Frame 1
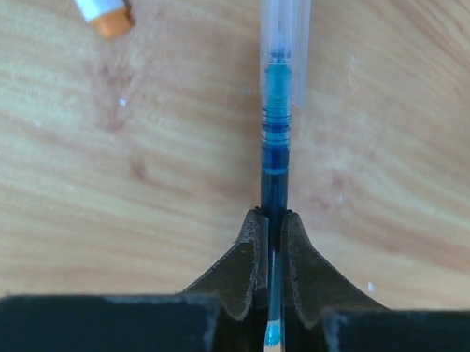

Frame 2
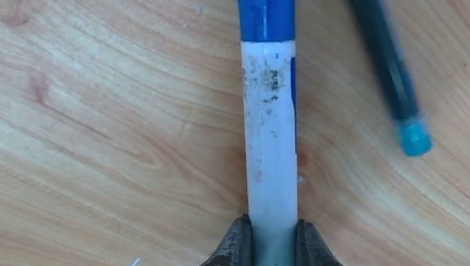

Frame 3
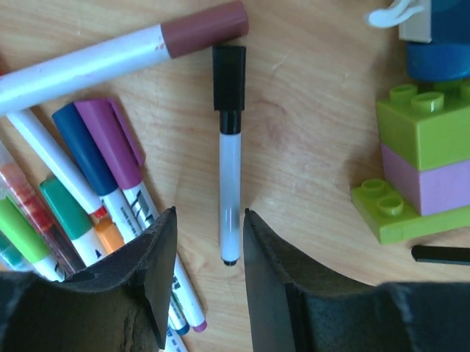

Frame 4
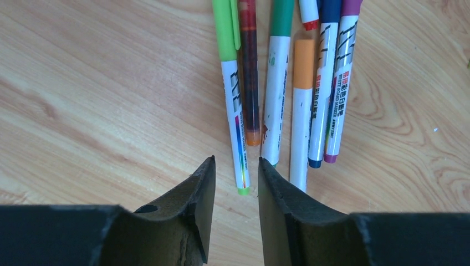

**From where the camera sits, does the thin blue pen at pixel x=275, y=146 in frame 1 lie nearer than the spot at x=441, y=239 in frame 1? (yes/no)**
yes

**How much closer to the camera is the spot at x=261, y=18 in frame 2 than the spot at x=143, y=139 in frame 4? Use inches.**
2.1 in

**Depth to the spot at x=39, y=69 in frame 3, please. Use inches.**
4.3 in

